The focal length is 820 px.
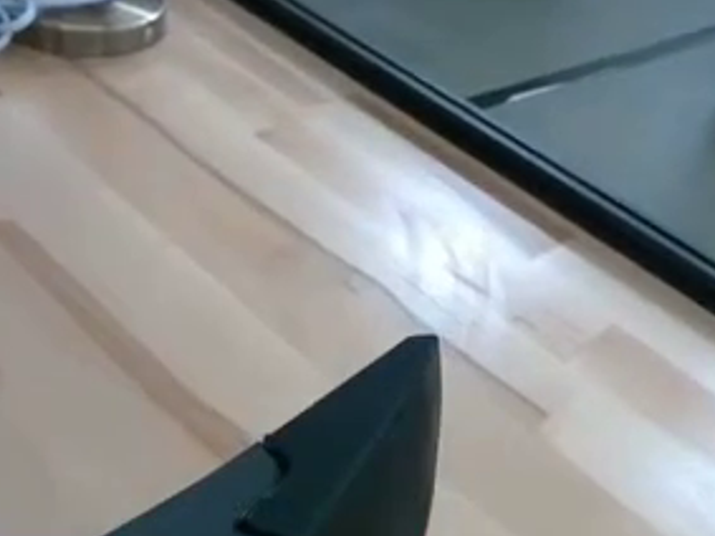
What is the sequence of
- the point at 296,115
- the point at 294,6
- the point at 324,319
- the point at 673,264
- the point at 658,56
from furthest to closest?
the point at 658,56 > the point at 294,6 > the point at 296,115 > the point at 673,264 > the point at 324,319

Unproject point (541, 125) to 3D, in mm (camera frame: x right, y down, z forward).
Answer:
(539, -420, 2367)

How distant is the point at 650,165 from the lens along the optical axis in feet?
7.500

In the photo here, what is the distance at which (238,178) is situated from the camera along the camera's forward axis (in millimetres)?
434

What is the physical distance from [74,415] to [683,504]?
0.733 feet

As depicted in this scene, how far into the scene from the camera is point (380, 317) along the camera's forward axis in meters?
0.368

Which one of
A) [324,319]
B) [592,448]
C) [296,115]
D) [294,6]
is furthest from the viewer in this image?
[294,6]

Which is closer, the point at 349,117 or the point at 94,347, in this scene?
the point at 94,347

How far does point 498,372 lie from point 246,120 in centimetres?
21.9

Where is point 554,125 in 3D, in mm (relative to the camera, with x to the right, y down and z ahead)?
(580, -423, 2379)

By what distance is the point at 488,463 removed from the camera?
311mm

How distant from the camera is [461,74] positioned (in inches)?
98.35

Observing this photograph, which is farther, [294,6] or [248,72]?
[294,6]

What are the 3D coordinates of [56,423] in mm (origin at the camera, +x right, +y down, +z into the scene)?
(-98, 52, 305)

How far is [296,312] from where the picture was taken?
1.189 feet

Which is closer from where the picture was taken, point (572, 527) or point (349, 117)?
point (572, 527)

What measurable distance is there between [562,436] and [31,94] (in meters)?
0.325

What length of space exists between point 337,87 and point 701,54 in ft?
9.712

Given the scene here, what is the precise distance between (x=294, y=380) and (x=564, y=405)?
0.110 meters

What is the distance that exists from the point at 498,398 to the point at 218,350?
0.369 ft

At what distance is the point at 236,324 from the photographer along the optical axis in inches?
13.88

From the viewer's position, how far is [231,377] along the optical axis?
0.330 meters

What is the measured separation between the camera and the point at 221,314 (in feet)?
1.166
